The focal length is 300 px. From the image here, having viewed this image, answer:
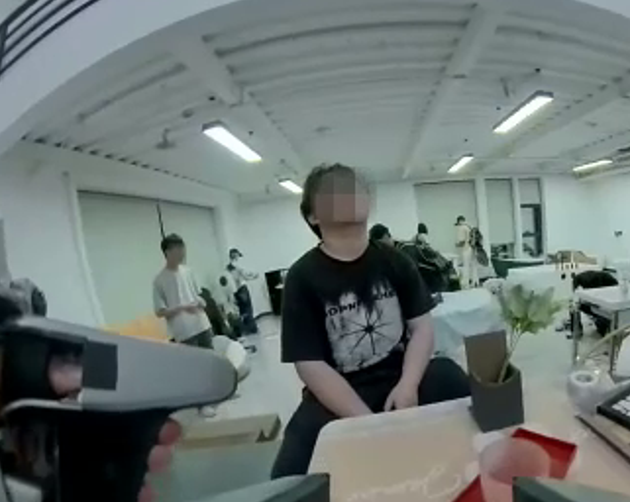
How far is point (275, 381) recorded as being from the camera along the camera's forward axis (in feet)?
9.685

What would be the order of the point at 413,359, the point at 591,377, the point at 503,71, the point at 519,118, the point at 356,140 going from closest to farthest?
the point at 591,377
the point at 413,359
the point at 503,71
the point at 519,118
the point at 356,140

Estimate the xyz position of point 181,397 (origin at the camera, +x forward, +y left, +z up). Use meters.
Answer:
(0.119, 0.060, -0.058)

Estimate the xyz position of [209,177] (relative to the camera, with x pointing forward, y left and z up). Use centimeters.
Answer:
(471.6, 159.6, 111.4)

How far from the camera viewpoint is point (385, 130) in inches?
151.37

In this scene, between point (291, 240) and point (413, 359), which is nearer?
point (413, 359)

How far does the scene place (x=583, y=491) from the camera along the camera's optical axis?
44 millimetres

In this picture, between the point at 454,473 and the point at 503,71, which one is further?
the point at 503,71

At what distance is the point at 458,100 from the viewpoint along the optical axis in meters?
3.046

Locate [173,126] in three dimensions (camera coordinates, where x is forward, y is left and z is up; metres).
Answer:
(3.028, 1.419, 1.240)

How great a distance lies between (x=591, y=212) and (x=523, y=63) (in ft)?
10.884

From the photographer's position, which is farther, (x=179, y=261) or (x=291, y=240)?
(x=291, y=240)

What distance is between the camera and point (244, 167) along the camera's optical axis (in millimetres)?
4543

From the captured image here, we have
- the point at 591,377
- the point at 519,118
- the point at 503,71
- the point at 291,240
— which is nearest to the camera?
the point at 591,377

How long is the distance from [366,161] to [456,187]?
60.85 inches

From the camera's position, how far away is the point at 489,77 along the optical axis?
2.514m

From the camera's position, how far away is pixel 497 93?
2.795 metres

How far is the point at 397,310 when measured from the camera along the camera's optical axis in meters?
0.870

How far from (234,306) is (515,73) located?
4.567 m

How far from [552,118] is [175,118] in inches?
174.79

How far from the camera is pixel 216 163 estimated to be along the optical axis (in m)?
4.248

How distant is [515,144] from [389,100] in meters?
2.505

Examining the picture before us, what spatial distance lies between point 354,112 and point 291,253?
2398 mm
